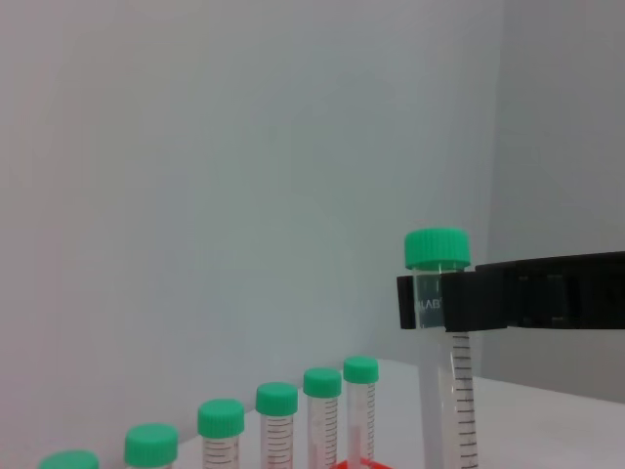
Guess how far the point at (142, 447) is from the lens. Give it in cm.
about 23.8 centimeters
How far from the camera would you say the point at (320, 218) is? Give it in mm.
about 635 millimeters
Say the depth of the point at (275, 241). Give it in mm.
about 579 millimeters
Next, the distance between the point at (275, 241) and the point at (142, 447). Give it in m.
about 0.352 meters
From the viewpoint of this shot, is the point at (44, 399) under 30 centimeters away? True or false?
false
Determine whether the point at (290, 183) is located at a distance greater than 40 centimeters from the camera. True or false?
true
